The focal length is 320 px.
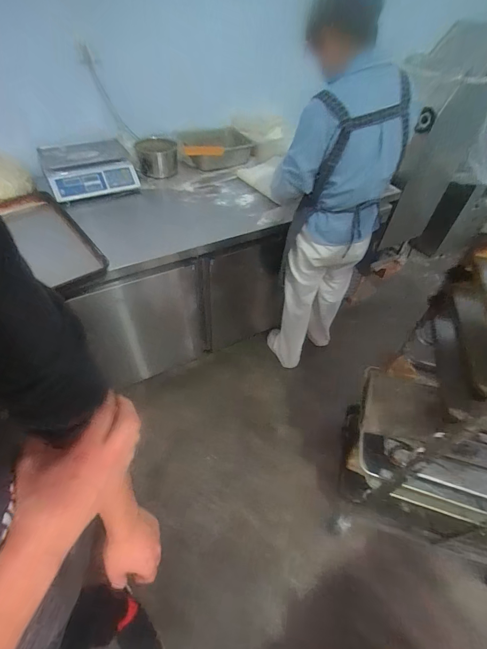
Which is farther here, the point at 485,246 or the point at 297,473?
the point at 297,473

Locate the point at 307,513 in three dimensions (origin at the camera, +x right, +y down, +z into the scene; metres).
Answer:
(0.255, 0.755, 1.277)

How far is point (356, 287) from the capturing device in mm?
2130

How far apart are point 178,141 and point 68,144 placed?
0.499m

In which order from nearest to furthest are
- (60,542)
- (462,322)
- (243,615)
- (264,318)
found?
(60,542) < (462,322) < (243,615) < (264,318)

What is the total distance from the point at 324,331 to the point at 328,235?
67.7 cm

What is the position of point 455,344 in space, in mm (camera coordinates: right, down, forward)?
(598, 56, 901)

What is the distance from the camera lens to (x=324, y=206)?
1.054 meters

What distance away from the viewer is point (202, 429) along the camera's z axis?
60.99 inches

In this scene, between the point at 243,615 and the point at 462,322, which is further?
the point at 243,615

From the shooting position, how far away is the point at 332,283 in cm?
147.4

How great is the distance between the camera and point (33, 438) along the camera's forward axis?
1.152 feet

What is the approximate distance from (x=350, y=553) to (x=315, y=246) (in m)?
1.127

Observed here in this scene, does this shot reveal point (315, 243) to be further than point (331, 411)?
No

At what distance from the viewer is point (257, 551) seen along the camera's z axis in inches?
47.64

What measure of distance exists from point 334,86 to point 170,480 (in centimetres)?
147.2

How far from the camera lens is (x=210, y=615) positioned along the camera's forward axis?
109.7cm

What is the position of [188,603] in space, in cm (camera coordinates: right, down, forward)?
(-19.1, 97.3, 111.5)

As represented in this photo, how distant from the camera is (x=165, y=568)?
1173 millimetres

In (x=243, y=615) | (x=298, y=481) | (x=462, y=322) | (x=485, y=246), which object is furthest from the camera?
(x=298, y=481)

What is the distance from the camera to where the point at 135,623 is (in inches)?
38.73

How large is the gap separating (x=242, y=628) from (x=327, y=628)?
285 mm

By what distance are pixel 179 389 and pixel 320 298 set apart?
849 mm
